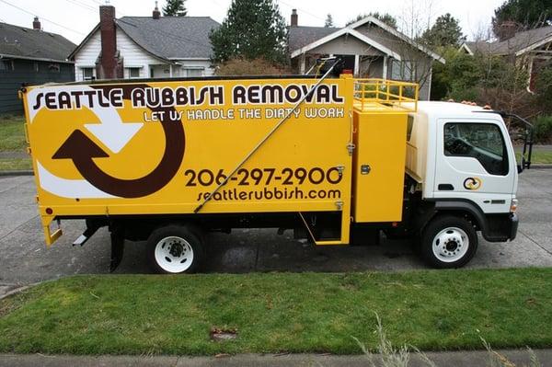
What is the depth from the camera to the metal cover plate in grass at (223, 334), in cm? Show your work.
Edges: (209, 333), (237, 334)
Actual size across the view ≈ 27.8 cm
Size in the image = √((237 - 209)² + (334 - 333)²) = 28 px
Focal length ≈ 480 px
Depth = focal length · actual size / size in the image = 480 · 27.8 / 28 = 476.6 cm
